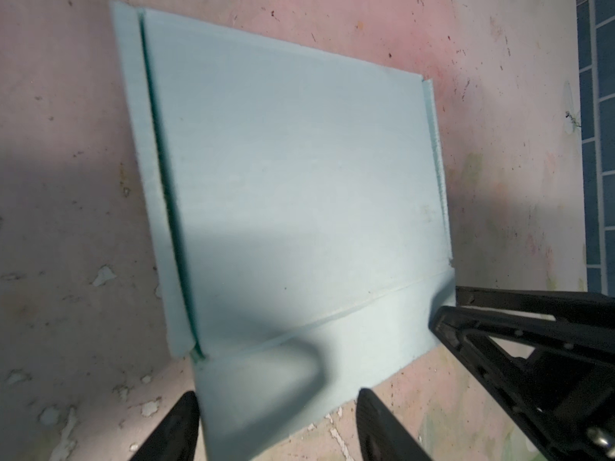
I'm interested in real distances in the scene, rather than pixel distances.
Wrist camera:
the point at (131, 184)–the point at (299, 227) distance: 7.5cm
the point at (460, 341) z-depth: 13.8cm
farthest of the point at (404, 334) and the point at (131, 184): the point at (404, 334)
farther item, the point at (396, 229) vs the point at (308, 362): the point at (396, 229)
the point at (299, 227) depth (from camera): 10.1cm
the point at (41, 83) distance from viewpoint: 9.2cm
